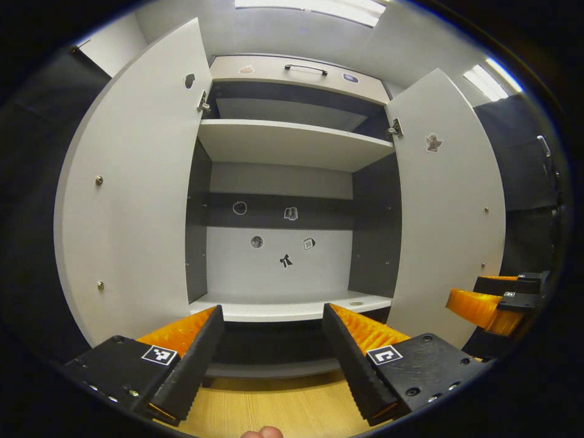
At which pixel can you see the shoe cabinet, and how far away, in millimetres? Answer "none" if you can't see it.
=> 286,183, 535 mm
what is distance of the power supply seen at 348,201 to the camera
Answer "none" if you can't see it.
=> none
